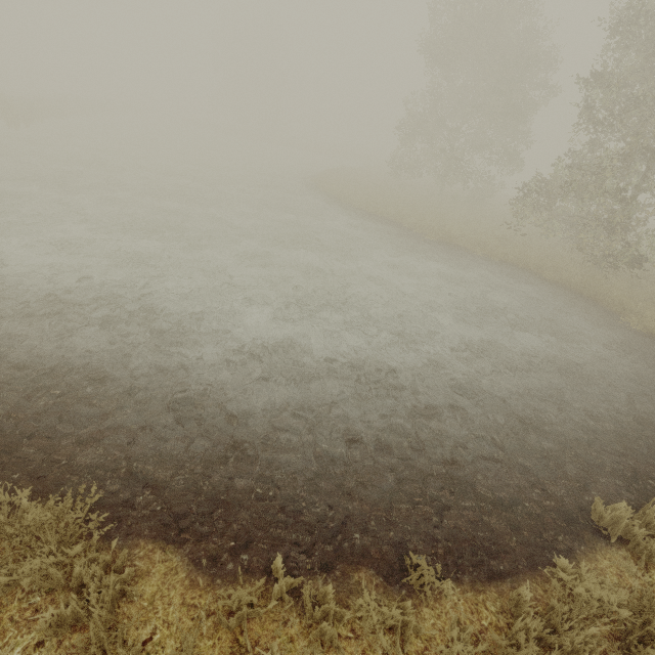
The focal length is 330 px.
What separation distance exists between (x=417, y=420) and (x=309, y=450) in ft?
6.54

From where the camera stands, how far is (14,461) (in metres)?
3.86

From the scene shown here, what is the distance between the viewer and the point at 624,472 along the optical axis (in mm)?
5289

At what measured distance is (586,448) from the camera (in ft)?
18.4

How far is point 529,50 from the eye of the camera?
21109mm

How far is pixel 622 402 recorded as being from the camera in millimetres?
6973

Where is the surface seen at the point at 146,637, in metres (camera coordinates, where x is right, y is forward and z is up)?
(-1.54, 2.79, -2.64)

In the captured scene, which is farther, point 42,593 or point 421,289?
point 421,289

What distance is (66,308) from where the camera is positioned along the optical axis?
6621mm

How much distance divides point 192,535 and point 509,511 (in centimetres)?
397

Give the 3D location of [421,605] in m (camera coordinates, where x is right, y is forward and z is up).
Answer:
(0.95, 3.31, -2.81)

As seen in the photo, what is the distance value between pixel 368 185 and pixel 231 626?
25.4 meters

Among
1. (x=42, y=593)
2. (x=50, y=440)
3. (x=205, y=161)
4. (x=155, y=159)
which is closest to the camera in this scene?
(x=42, y=593)

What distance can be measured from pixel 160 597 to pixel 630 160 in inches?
637

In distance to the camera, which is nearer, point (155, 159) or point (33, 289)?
point (33, 289)

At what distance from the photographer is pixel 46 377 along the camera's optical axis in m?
5.02

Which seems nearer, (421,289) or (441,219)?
(421,289)

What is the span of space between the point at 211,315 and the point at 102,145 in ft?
83.5

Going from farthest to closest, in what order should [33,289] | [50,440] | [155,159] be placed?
1. [155,159]
2. [33,289]
3. [50,440]

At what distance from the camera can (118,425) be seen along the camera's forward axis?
4520 millimetres

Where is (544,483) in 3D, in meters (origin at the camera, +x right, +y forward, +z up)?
(3.22, 4.85, -2.31)
